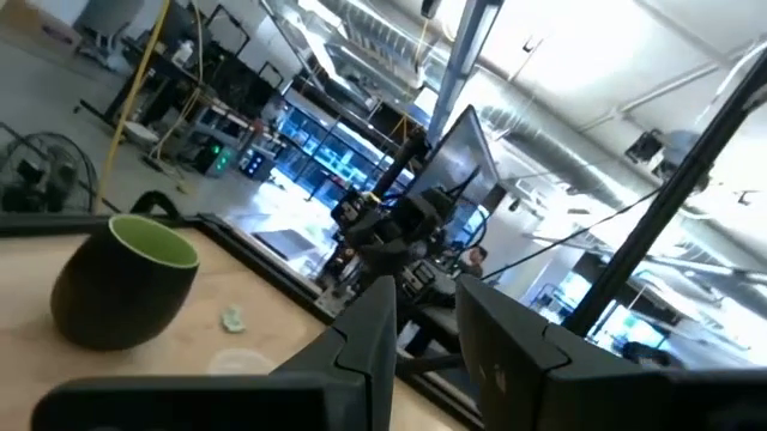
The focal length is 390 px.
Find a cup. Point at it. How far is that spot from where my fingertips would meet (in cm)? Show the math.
Where the fingertips would meet: at (422, 287), depth ≈ 11.0 cm
Cup: at (126, 277), depth ≈ 32.6 cm
Ahead = object depth − fingertip depth = 32.6 − 11.0 = 21.6 cm
Right of the fingertips ≈ -23.1 cm
Down from the fingertips ≈ 3.0 cm
Straight-line distance = √(ahead² + right² + down²) = √(21.6² + (-23.1)² + 3.0²) = 31.8 cm
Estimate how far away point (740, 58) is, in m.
2.655
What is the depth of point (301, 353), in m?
0.065
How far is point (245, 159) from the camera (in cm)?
567.6
